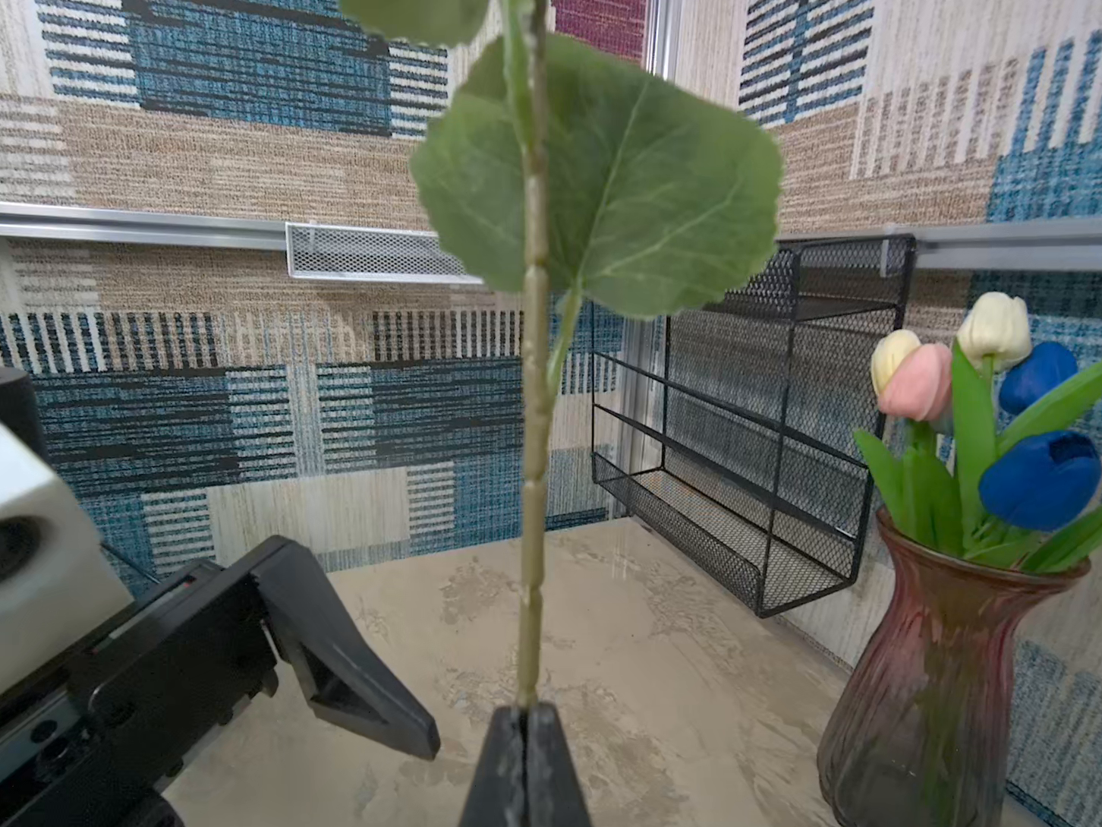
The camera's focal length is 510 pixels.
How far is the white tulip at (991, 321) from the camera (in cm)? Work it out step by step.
True size ≈ 4.4 cm
Opposite edges: (987, 292), (998, 369)
Size in the image = √((998 − 987)² + (369 − 292)²) = 78 px
Depth = focal length × true size / size in the image = 510 × 4.4 / 78 = 28.8 cm
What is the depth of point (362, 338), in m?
0.675
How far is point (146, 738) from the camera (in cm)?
15.8
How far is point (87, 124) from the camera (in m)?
0.518
